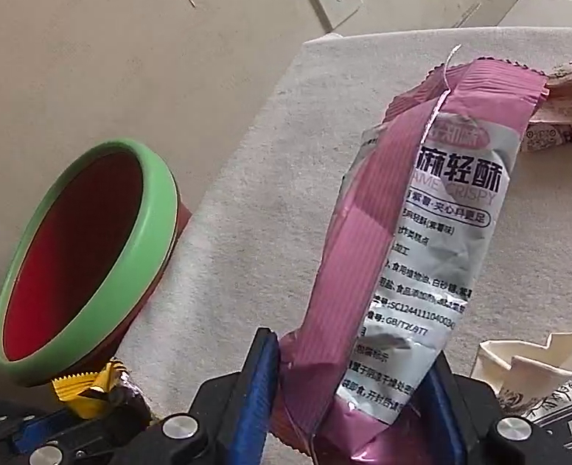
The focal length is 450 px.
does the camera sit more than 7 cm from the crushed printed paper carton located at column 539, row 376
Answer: yes
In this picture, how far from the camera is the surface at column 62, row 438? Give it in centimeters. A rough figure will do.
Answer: It's about 16 cm away.
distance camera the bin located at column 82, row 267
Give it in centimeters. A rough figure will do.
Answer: 49 cm from the camera.
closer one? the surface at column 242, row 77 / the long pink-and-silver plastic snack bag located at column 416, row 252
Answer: That's the long pink-and-silver plastic snack bag located at column 416, row 252.
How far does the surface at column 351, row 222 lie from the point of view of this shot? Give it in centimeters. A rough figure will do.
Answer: Roughly 10 cm from the viewpoint.
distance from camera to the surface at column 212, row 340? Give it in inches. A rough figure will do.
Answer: Close to 11 in.
